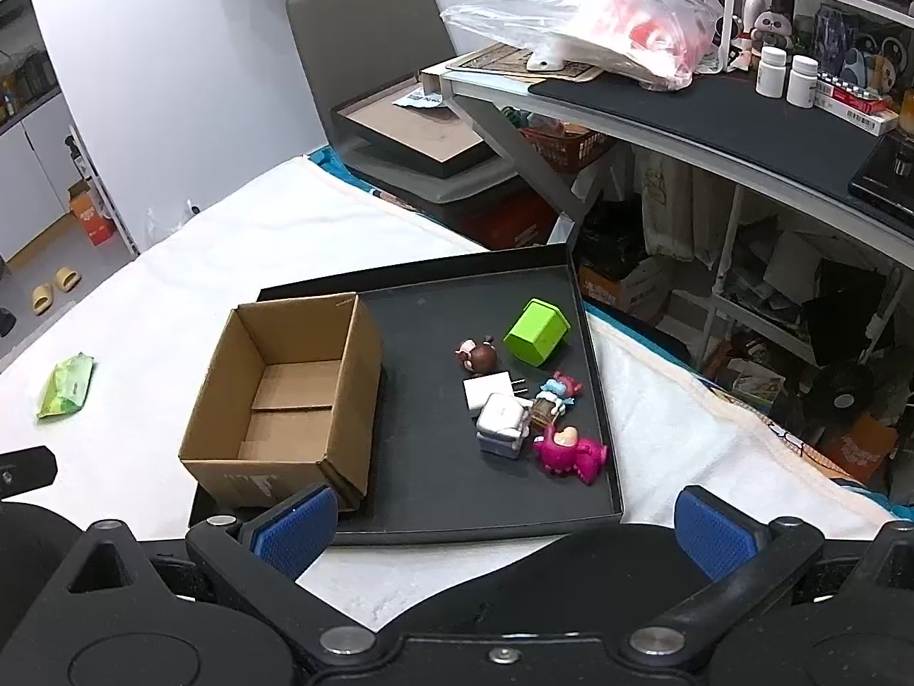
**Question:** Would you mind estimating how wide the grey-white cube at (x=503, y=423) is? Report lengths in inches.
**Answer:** 1.8 inches

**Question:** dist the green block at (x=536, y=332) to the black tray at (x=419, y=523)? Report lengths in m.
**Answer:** 0.207 metres

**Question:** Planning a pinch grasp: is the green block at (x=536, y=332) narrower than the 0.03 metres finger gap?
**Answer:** No

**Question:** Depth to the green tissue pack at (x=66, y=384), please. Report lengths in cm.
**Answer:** Maybe 54.5 centimetres.

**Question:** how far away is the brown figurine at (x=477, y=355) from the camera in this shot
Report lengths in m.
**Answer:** 0.511 metres, roughly.

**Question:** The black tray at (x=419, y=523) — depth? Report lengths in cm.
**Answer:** Approximately 42.9 centimetres.

